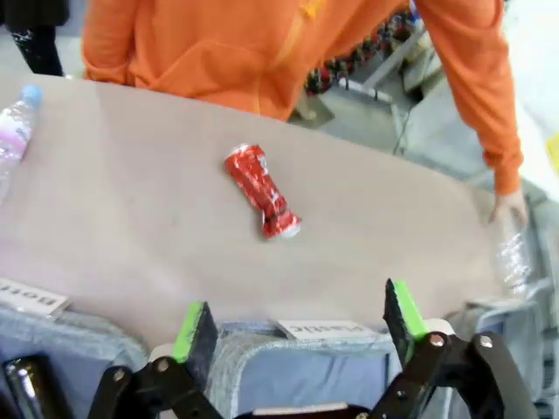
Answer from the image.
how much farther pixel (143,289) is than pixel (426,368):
24.3 cm
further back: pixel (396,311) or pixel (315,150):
pixel (315,150)
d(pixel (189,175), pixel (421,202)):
42.6 cm
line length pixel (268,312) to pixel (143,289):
15.2 cm
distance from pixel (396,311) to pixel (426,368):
3.8 cm
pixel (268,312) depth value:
37.7 cm
